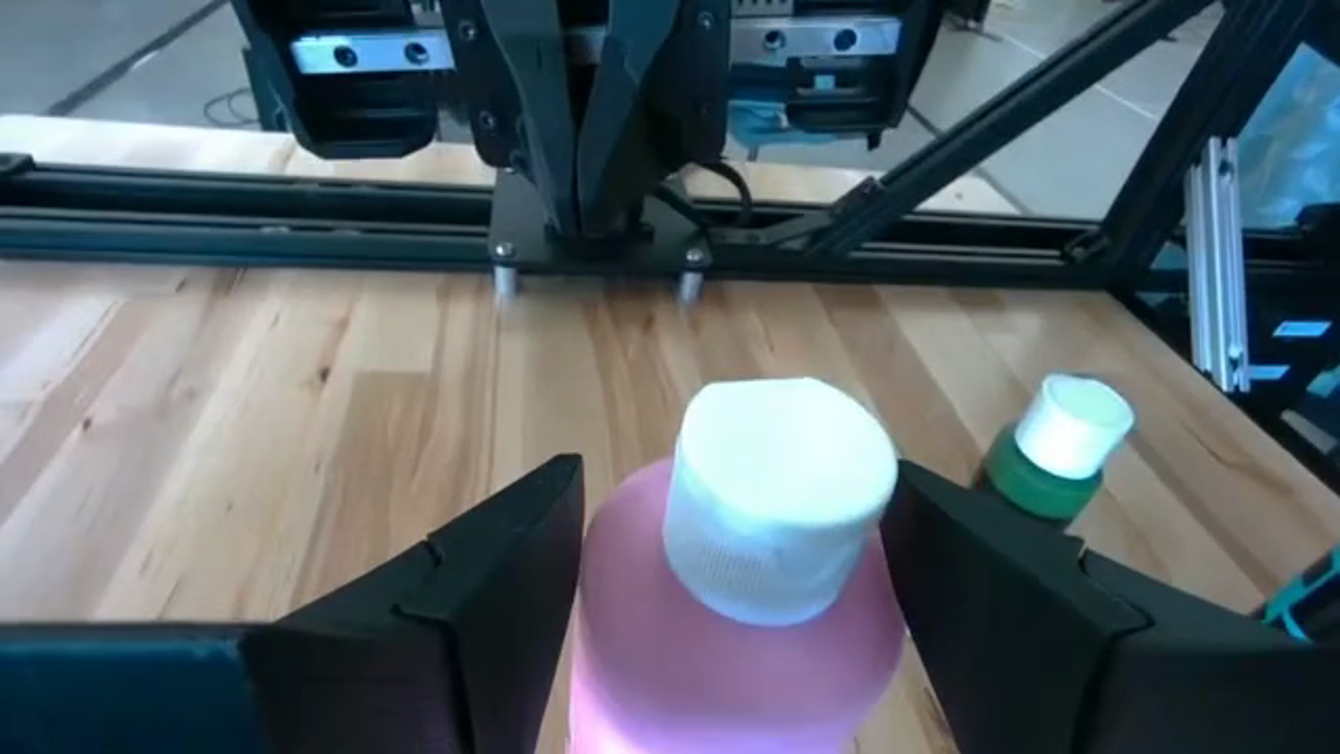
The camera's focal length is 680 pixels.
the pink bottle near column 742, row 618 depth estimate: 87 mm
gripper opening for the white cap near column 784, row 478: 25 mm
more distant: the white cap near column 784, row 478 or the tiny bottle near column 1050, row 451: the tiny bottle
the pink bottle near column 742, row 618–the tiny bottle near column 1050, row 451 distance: 163 mm
